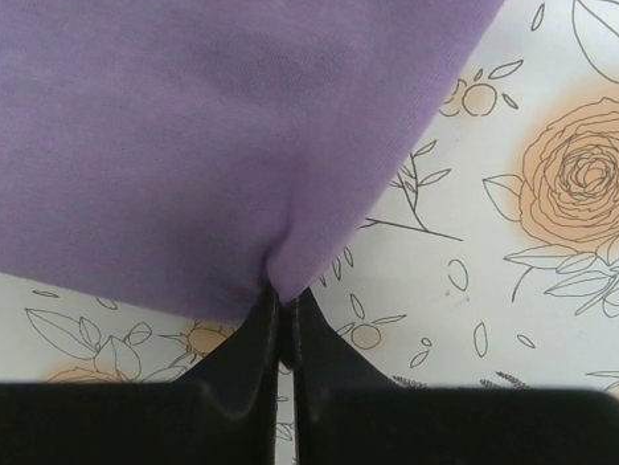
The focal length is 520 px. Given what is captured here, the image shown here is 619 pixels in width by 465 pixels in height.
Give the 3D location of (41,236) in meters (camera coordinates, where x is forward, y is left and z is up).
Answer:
(0.143, 0.075, -0.001)

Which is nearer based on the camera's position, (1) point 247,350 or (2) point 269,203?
(1) point 247,350

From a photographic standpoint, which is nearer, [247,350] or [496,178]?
[247,350]

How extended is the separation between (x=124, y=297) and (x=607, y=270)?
139 millimetres

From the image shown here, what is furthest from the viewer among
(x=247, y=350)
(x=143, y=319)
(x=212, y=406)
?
(x=143, y=319)

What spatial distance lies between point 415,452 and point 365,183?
0.10 metres

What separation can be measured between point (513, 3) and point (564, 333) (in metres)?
0.10

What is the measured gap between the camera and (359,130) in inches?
5.06

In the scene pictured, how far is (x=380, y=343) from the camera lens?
0.528 ft

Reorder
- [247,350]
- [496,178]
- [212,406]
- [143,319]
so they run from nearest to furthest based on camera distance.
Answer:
[212,406], [247,350], [496,178], [143,319]

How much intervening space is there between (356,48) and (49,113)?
7.8 centimetres

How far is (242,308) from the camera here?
0.15 metres

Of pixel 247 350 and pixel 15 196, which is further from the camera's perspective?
pixel 15 196

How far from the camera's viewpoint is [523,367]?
6.45 inches

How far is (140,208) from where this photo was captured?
140mm

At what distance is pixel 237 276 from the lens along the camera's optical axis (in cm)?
14.9

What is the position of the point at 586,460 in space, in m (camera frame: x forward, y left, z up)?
(0.031, -0.017, -0.014)

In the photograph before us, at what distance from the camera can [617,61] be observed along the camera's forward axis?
124 mm

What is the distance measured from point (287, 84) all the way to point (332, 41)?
0.047ft

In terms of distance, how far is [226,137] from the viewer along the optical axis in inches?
5.18

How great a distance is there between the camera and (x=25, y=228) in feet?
0.46

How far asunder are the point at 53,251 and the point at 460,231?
114mm

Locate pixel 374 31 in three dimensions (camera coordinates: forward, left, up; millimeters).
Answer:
(119, -15, 46)
